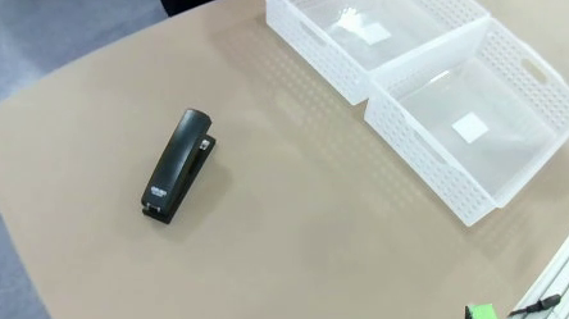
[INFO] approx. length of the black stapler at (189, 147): 12 centimeters
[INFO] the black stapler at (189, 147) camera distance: 47 centimeters
